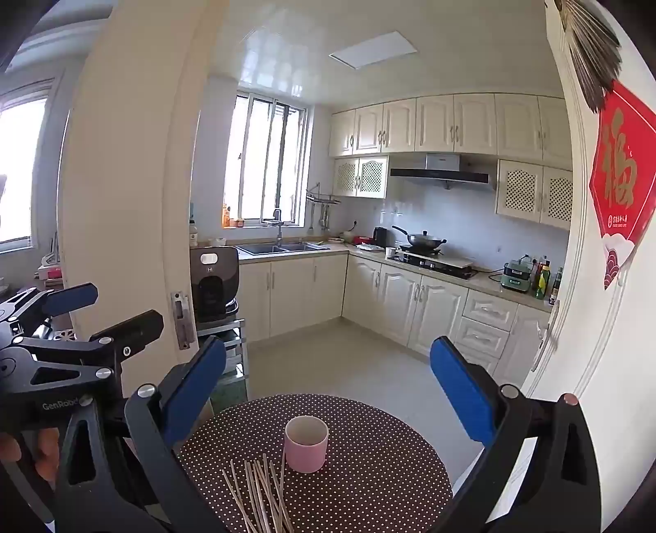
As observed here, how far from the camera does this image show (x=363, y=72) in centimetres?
158.3

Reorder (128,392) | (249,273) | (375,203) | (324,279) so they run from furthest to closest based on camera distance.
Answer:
(375,203) > (324,279) > (249,273) > (128,392)

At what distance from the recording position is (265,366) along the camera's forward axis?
174.2cm

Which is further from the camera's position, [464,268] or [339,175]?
[339,175]

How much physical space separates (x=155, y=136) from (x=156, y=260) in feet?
0.776

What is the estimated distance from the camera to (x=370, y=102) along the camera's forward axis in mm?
2179

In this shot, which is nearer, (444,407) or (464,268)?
(444,407)

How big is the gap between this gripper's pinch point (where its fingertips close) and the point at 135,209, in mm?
430

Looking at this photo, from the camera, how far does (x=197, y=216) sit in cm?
187.2

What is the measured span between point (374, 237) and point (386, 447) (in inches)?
94.89

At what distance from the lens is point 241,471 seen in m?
0.354

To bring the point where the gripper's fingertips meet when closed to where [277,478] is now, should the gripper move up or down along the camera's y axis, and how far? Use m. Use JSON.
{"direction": "down", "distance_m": 0.367}

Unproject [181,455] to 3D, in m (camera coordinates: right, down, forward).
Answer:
(-0.303, 0.391, 0.351)

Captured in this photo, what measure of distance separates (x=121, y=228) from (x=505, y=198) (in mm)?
2133

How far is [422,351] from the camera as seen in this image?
193.2 cm

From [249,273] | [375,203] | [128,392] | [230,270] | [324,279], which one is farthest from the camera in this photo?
[375,203]

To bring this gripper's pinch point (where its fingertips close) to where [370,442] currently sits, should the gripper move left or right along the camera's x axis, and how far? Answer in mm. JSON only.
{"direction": "right", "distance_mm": 97}

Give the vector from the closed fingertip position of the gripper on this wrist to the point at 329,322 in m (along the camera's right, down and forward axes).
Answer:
(0.016, 0.517, 2.390)

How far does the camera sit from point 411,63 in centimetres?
130.0

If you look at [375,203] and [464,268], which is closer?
[464,268]

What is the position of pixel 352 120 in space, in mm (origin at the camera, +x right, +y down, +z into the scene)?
(275, -1584, 2395)

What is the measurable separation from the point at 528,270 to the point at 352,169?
6.657 ft

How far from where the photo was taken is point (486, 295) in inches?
58.94

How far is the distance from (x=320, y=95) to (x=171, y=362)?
2597 mm

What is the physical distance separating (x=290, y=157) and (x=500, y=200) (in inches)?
82.03

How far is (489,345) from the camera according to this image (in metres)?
1.480

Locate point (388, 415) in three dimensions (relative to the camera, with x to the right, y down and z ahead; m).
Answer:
(0.155, 0.376, 0.554)
